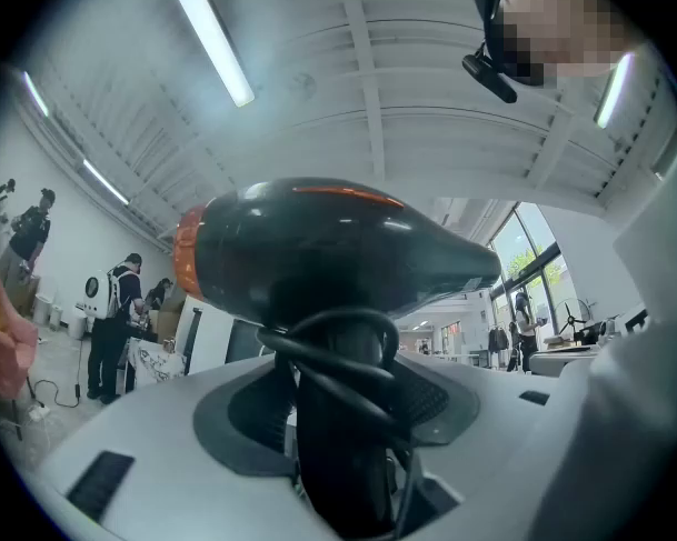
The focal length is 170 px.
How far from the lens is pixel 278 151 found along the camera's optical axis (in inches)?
58.87

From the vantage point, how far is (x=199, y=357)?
45.48 inches

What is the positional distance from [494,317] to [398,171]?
631.2 cm

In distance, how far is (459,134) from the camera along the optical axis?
1083 millimetres

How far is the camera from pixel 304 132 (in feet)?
4.294

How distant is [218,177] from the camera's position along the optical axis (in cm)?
168.0

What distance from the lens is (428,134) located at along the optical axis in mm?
1167

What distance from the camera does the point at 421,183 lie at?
151.4 centimetres

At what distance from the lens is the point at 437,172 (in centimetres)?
144.1

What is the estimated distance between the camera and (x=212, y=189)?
6.377 feet

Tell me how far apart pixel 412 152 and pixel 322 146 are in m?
0.881

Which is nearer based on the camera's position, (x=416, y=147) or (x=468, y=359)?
(x=416, y=147)

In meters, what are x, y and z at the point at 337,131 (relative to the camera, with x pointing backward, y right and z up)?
(-1.285, -0.019, 1.281)

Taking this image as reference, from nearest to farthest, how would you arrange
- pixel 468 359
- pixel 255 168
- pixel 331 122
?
pixel 331 122, pixel 255 168, pixel 468 359

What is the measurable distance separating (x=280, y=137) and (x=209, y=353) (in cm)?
215.8

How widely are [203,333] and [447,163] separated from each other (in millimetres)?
2858

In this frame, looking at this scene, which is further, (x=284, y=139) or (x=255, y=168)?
(x=255, y=168)

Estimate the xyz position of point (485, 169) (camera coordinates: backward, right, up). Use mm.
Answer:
(-1282, 1573, 1099)

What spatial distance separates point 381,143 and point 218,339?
7.501 feet

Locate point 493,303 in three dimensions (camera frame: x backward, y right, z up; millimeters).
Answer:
(-4694, 5579, -1220)

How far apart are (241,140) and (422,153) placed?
1.847 meters

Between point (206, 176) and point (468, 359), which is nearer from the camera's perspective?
point (206, 176)

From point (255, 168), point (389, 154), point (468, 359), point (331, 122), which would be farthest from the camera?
point (468, 359)
